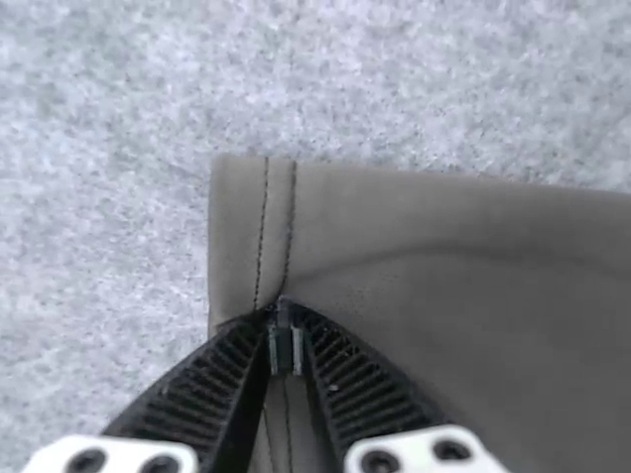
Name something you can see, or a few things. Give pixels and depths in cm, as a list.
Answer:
- cloth (442, 275): 12.1 cm

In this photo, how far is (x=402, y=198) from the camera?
11.8 centimetres

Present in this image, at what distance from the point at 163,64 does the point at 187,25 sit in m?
0.012

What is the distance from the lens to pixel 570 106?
0.119 m

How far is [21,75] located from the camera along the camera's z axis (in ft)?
0.370

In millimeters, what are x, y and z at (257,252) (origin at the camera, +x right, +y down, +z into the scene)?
(-15, 4, 119)

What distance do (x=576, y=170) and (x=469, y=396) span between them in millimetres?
67

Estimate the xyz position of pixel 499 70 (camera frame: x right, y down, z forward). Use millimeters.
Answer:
(47, -43, 118)

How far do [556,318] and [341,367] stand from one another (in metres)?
0.065

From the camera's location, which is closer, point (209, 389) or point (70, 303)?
point (209, 389)

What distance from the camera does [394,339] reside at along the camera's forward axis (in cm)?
12.3

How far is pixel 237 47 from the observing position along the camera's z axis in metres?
0.114

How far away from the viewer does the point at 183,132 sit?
0.380ft

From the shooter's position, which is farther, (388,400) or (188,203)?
(188,203)

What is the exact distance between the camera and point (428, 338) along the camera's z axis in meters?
0.123

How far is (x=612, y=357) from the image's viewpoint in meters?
0.123

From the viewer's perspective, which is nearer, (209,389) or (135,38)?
(209,389)

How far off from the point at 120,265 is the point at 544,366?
0.381 feet
